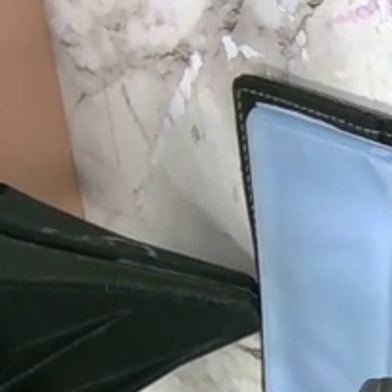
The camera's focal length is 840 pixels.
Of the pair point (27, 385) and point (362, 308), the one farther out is point (27, 385).
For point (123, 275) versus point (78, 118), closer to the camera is point (123, 275).
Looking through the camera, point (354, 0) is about nineteen centimetres away.
